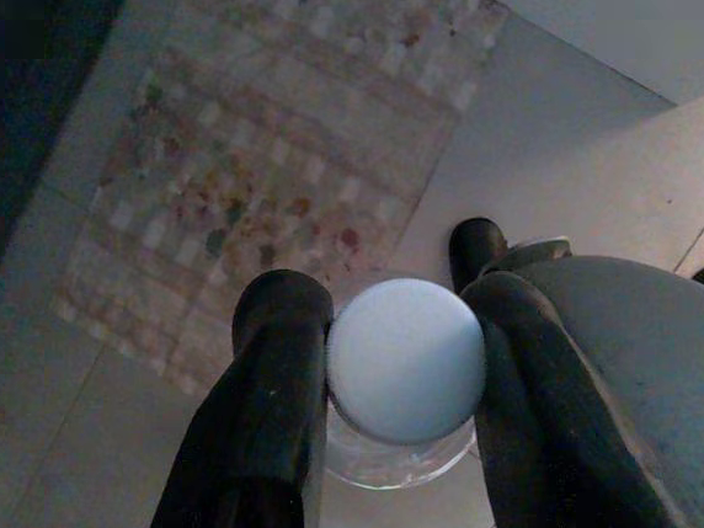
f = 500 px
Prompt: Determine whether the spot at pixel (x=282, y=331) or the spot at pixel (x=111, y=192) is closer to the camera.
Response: The spot at pixel (x=282, y=331).

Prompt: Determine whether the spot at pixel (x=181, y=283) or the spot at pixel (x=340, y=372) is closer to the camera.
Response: The spot at pixel (x=340, y=372).

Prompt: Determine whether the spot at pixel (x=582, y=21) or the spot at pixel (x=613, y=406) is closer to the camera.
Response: The spot at pixel (x=613, y=406).

